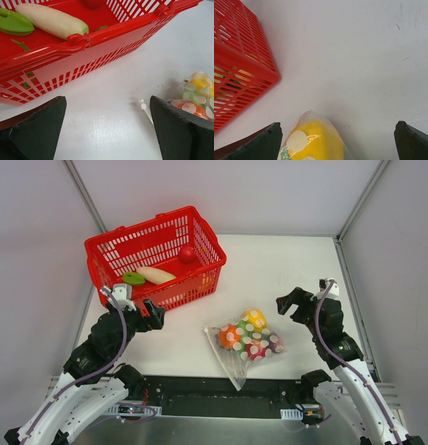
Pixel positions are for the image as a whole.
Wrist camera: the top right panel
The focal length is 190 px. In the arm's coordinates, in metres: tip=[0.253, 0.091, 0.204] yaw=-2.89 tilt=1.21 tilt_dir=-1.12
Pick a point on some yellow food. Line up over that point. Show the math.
Yellow food: at (317, 148)
Spot straight below the gripper: (390, 140)
Gap right in the image ≈ -0.076 m
Gap up in the image ≈ -0.015 m
Image right, in the arm's axes = (cos(yaw), sin(yaw)) = (cos(-2.89), sin(-2.89)) = (-0.969, -0.249)
Image up, in the arm's axes = (-sin(yaw), cos(yaw)) = (0.249, -0.969)
Move = gap right × image right + gap up × image up = -0.076 × (-0.969, -0.249) + (-0.015) × (0.249, -0.969) = (0.070, 0.033) m
Goal = tip + move = (0.253, 0.091) + (0.070, 0.033) = (0.323, 0.124) m
Length of the move = √(0.070² + 0.033²) = 0.077 m
Lined up before the move (within 0.02 m)? 0.077 ≥ 0.02, so no
